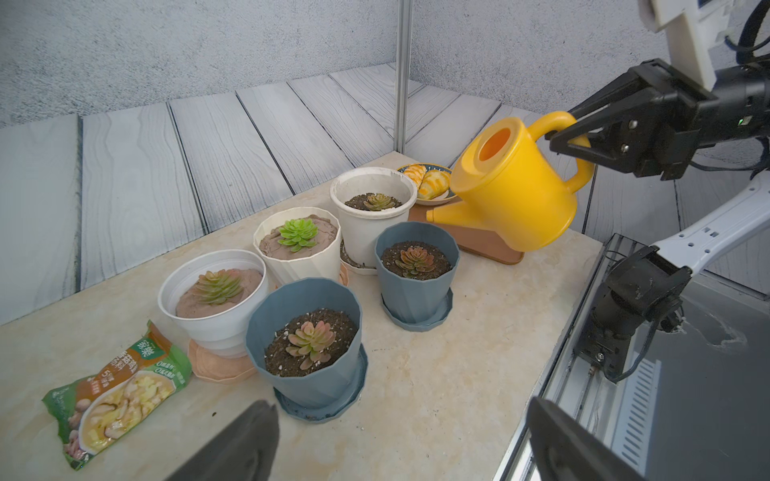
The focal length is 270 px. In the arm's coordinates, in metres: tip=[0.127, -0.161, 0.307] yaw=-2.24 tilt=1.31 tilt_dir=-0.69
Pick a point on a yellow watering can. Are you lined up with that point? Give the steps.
Yellow watering can: at (519, 201)
Where the gripper would land if it went straight down: below the picture
Gap right in the picture ≈ 0.136 m
Gap up in the picture ≈ 0.207 m
Picture right, in the arm's axes = (cos(yaw), sin(yaw)) = (cos(-2.24), sin(-2.24)) = (-0.620, -0.784)
Picture up, in the arm's axes = (-sin(yaw), cos(yaw)) = (0.784, -0.620)
Move = gap right × picture right + gap up × picture up = 0.136 × (-0.620, -0.784) + 0.207 × (0.784, -0.620) = (0.078, -0.235) m
Target = tip + move = (0.127, -0.161) + (0.078, -0.235) = (0.205, -0.396) m
Length of the move = √(0.078² + (-0.235)²) = 0.248 m
Lined up (within 0.02 m)? 0.248 ≥ 0.02, so no
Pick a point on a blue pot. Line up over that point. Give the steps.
Blue pot: at (314, 389)
Where the gripper would land if it went straight down: below the picture
Gap right in the picture ≈ -0.079 m
Gap up in the picture ≈ 0.097 m
Picture right, in the arm's axes = (cos(yaw), sin(yaw)) = (cos(-2.24), sin(-2.24)) = (-0.620, -0.784)
Picture up, in the arm's axes = (-sin(yaw), cos(yaw)) = (0.784, -0.620)
Move = gap right × picture right + gap up × picture up = -0.079 × (-0.620, -0.784) + 0.097 × (0.784, -0.620) = (0.125, 0.002) m
Target = tip + move = (0.127, -0.161) + (0.125, 0.002) = (0.252, -0.159) m
Length of the move = √(0.125² + 0.002²) = 0.125 m
Lined up before the move (within 0.02 m)? 0.125 ≥ 0.02, so no
